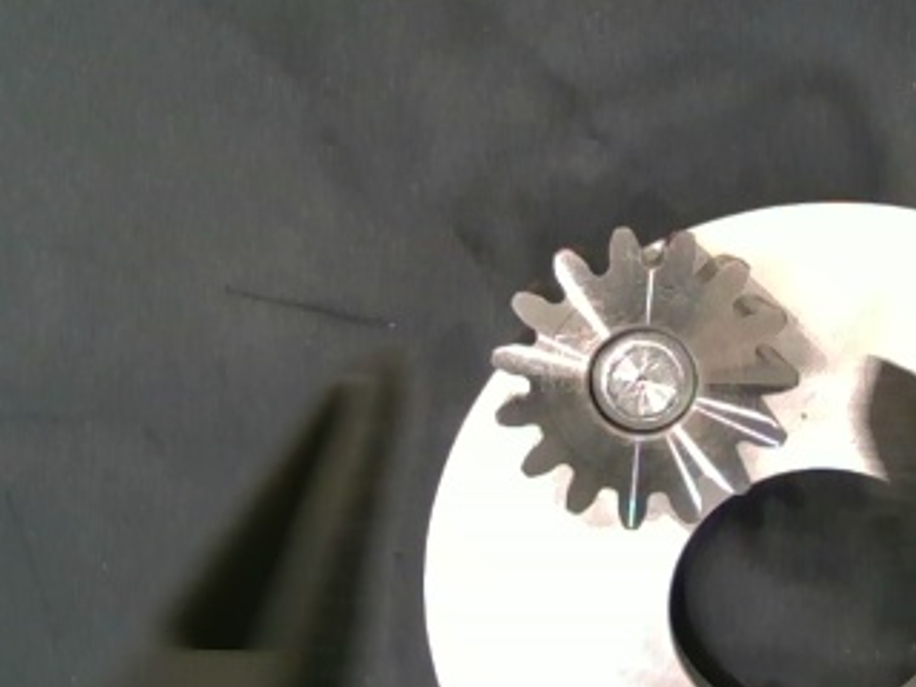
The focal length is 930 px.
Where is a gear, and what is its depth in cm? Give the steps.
Pixel: (651, 367)
Edge pixels: (527, 388), (787, 363)
Apparent size = √((787 - 527)² + (388 - 363)²) = 261 px
Real size ≈ 3.8 cm
Depth = focal length · real size / apparent size = 930 · 3.8 / 261 = 13.5 cm
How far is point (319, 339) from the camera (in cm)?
16.4
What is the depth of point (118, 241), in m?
0.164
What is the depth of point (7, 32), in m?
0.159
